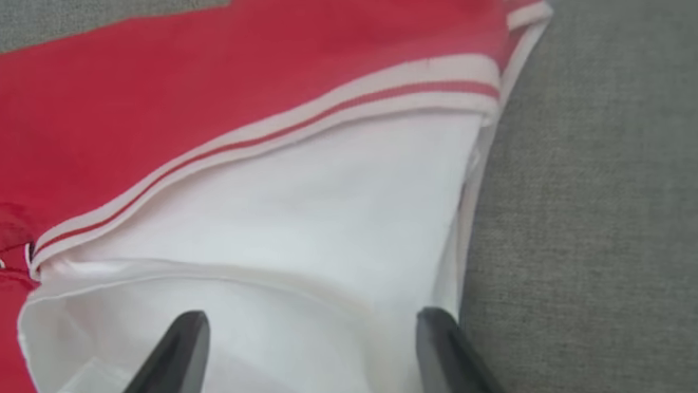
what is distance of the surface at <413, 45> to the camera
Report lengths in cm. 13.9 centimetres
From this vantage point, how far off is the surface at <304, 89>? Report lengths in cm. 14.7 centimetres
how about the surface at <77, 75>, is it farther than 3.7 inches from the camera Yes
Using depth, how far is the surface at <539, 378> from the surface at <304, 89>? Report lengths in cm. 10.1 centimetres
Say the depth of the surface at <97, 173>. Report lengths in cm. 17.5 centimetres
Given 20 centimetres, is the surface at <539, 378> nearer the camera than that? Yes
